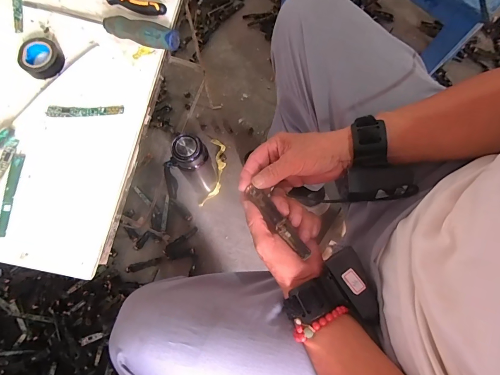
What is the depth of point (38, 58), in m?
0.38
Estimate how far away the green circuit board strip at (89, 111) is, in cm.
37.8
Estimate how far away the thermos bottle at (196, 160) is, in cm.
71.7
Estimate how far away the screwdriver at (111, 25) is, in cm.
39.9
